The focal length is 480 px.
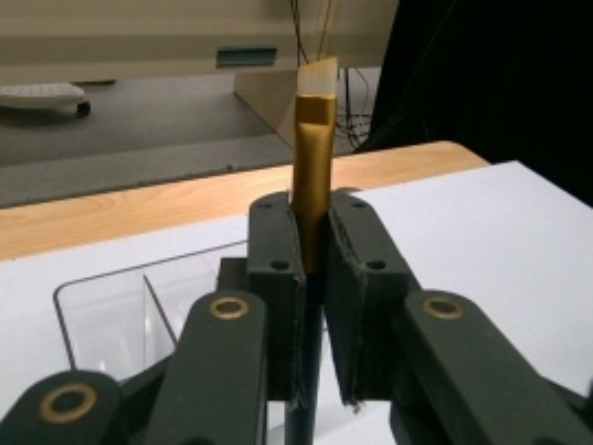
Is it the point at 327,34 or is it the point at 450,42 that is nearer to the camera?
the point at 450,42

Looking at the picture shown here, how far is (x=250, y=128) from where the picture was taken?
1.90m

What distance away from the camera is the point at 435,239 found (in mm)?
477

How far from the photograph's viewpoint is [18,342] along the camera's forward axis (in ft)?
0.97

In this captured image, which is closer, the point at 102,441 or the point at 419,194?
the point at 102,441

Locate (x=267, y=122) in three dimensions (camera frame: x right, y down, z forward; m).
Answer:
(-0.121, -0.415, 1.963)

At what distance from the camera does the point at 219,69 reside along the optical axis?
1487 mm

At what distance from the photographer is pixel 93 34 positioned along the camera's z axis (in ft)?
4.01

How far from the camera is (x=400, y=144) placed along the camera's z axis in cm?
160.4

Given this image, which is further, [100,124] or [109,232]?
[100,124]

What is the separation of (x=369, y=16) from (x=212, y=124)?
70.5 cm

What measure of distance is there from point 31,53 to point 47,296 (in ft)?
3.62

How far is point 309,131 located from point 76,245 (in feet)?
1.19

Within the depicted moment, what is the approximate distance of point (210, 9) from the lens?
1.35 m

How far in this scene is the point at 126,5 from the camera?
1.22 m

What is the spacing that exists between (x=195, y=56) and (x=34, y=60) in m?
0.45

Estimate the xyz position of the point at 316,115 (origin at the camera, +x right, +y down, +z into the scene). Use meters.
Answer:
(0.004, -0.021, 0.095)

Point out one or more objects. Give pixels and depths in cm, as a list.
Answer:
- box (122, 307): 23.3 cm
- stick (314, 168): 9.7 cm
